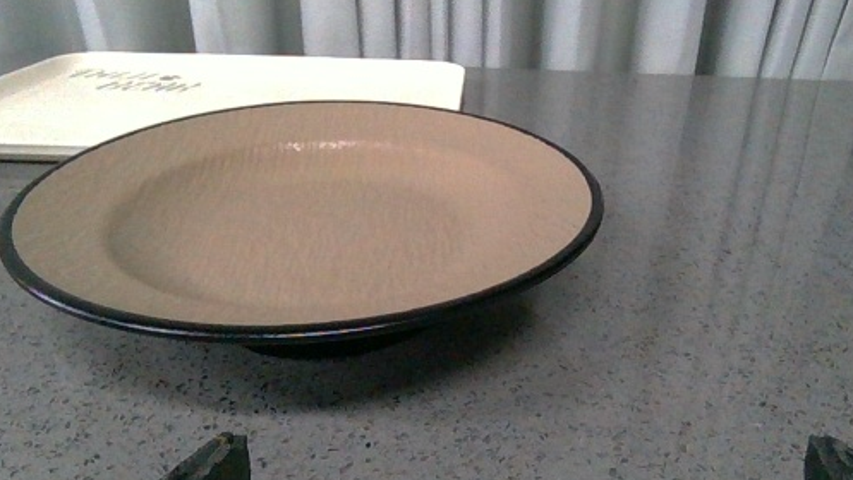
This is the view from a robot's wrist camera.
Is the black-rimmed beige plate near (311, 213) less than 20 inches away from the gripper tips or not?
yes

